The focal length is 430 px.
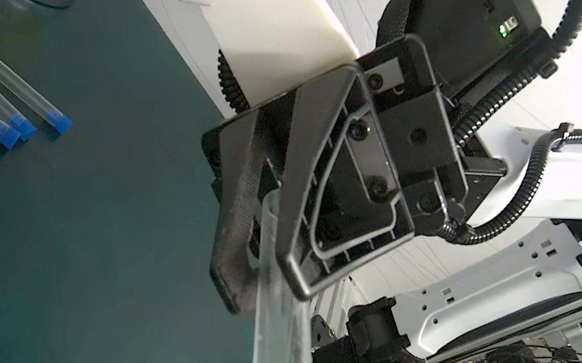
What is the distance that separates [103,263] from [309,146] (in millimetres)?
307

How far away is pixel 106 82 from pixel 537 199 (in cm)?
47.6

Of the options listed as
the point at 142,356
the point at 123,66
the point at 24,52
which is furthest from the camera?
the point at 123,66

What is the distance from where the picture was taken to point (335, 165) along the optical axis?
163 mm

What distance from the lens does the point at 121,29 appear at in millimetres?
631

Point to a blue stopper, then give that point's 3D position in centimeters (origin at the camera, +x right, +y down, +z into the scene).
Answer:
(24, 126), at (-23.8, -4.5, 37.7)

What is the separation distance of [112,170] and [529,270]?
0.45 meters

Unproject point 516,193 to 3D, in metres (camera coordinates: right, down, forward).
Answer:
(0.145, 0.009, 0.285)

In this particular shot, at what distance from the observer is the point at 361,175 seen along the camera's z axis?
15.9 centimetres

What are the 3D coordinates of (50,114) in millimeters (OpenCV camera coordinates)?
(-235, -59, 413)

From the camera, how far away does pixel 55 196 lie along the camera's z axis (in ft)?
1.24

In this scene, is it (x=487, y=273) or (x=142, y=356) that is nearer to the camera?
(x=142, y=356)

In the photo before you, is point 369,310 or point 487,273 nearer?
point 487,273

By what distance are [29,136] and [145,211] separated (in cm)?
13.1

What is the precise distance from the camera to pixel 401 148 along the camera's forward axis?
17.3 centimetres

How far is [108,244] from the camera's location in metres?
0.40

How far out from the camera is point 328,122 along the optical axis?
14.9 centimetres

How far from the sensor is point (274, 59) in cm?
16.2
